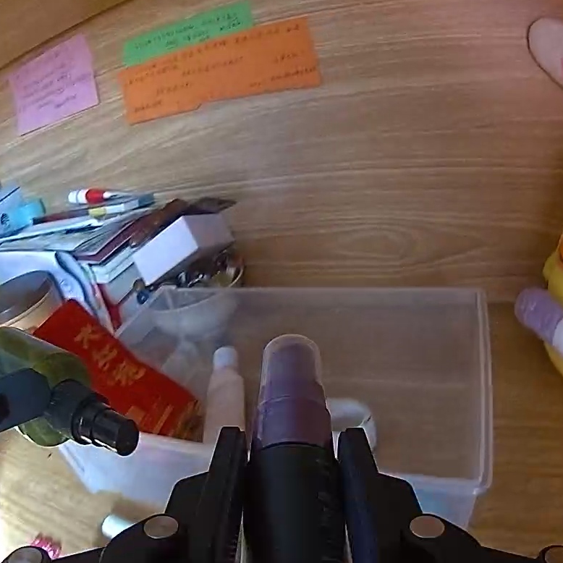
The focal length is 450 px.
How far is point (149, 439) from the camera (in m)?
0.219
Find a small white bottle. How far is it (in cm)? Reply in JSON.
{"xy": [225, 389], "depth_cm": 33.0}
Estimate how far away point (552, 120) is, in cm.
27.9
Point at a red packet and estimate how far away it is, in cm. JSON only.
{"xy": [137, 389], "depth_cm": 29.6}
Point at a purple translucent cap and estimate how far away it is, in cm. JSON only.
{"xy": [289, 412], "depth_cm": 11.5}
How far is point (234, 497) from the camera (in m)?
0.089
